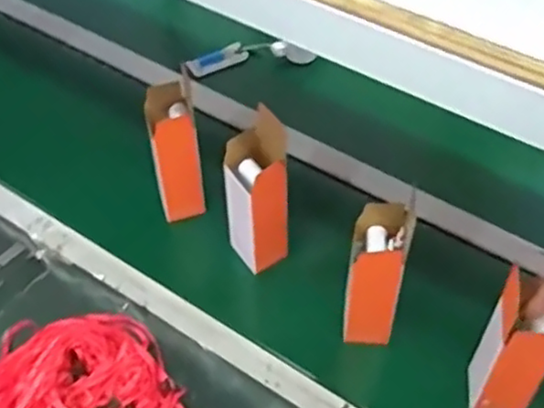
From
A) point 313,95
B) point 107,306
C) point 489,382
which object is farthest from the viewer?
point 313,95

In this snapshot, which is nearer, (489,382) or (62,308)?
(489,382)

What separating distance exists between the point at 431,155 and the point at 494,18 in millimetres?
850

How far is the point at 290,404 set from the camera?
0.83 metres

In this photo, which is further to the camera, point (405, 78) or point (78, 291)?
point (78, 291)

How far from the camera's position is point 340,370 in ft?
3.15

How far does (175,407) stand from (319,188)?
1.175 ft

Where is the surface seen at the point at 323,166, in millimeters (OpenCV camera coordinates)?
(79, -57, 1064)

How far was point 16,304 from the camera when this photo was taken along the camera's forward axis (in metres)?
0.93

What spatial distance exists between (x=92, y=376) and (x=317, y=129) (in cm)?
65.1

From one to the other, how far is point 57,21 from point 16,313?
28.16 inches

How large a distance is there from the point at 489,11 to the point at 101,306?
0.66 meters

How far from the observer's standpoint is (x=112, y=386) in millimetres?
808

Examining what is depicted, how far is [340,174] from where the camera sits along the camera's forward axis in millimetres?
1069

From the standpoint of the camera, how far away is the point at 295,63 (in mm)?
1236

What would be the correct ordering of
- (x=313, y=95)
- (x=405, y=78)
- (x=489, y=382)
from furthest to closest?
(x=313, y=95) → (x=489, y=382) → (x=405, y=78)

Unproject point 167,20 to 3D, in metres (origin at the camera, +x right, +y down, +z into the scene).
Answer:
(-0.258, -0.453, 1.701)

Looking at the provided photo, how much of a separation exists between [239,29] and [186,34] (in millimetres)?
172

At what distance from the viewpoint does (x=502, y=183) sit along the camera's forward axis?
121.1 cm

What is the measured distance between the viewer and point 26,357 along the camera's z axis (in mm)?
842

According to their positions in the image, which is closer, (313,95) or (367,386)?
(367,386)

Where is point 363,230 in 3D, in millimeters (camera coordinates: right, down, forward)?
(104, 30, 785)

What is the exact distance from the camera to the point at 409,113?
49.07 inches
